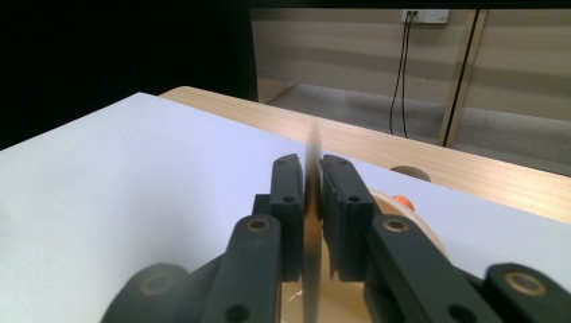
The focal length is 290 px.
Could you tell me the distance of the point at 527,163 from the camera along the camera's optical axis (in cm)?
127.6

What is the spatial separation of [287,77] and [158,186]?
1478 millimetres

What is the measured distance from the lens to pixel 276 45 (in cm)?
164.1

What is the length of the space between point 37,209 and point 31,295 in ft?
0.42

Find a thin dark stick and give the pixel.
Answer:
[311,202]

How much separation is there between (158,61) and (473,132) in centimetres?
147.9

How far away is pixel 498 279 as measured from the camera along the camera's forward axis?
0.176 feet

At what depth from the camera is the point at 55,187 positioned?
1.178 feet

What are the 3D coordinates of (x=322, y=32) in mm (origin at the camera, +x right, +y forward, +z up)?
(187, 1453, 636)

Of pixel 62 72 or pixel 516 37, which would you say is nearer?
pixel 62 72

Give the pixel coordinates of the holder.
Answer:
(411, 222)

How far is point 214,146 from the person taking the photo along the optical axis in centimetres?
40.3

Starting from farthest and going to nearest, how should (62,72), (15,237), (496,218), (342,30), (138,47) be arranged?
(342,30) → (138,47) → (62,72) → (15,237) → (496,218)

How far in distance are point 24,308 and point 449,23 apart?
4.629ft

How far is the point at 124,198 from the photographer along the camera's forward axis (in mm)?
328

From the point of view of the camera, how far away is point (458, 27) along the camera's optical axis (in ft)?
3.73

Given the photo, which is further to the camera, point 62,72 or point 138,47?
point 138,47

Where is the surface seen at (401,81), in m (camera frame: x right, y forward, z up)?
(0.544, 1.357, 0.369)

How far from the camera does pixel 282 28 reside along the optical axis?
1566 millimetres
